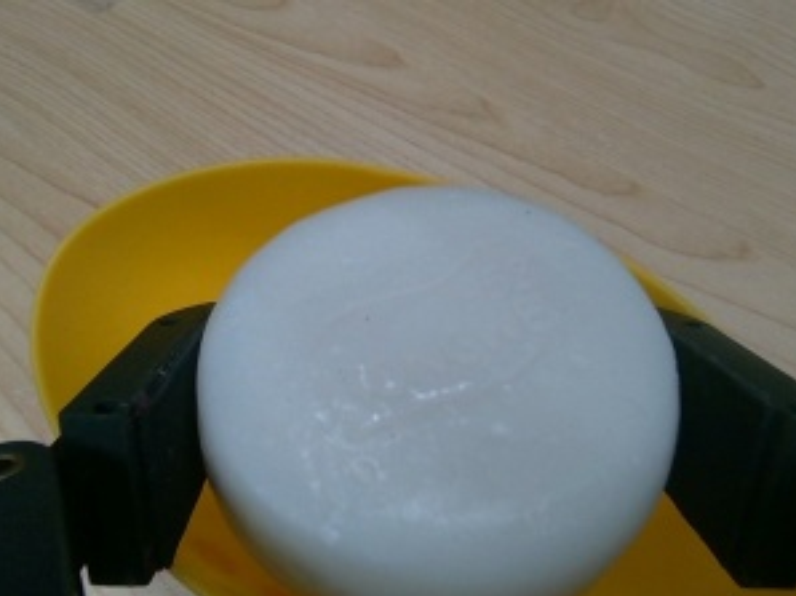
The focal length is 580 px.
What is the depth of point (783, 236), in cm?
15.8
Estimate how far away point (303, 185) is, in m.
0.10
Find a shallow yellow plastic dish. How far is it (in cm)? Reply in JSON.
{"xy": [150, 257], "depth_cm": 10.9}
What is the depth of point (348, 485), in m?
0.06
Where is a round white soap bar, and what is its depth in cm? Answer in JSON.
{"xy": [439, 370], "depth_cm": 7.0}
